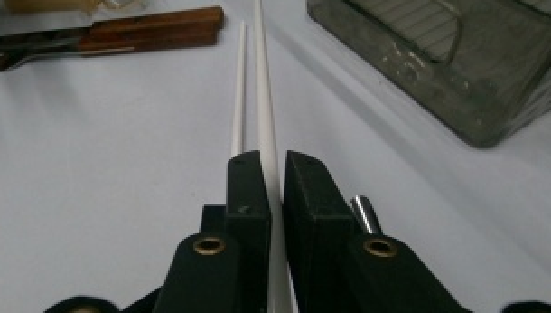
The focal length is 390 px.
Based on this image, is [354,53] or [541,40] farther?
[354,53]

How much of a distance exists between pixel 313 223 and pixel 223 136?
0.153m

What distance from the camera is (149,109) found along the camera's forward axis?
0.235 metres

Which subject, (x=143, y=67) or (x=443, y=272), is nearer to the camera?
(x=443, y=272)

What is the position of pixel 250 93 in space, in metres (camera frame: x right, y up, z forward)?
(-0.016, 0.038, 0.237)

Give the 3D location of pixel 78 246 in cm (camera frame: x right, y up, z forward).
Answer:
(-9.7, -4.5, 18.5)

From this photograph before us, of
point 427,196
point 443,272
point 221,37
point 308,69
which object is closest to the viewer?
point 443,272

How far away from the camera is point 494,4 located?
15.8 cm

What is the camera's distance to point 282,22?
0.274 meters

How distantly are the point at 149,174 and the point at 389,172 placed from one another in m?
0.124

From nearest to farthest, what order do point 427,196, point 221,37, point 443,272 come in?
1. point 443,272
2. point 427,196
3. point 221,37

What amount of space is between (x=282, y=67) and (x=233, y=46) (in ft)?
0.135

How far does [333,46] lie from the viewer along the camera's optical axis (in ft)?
0.842

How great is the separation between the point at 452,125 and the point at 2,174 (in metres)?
0.250

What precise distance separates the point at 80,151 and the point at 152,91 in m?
0.058

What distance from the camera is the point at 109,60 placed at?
264 mm

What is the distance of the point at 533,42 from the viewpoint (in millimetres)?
155

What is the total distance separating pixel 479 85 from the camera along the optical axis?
18.6cm

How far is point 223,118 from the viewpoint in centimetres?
22.7

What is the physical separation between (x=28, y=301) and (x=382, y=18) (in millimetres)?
228

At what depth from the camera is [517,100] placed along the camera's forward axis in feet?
0.584

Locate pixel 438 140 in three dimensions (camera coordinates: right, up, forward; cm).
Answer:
(8.2, 0.8, 21.0)

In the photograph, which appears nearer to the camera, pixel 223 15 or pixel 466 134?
pixel 466 134
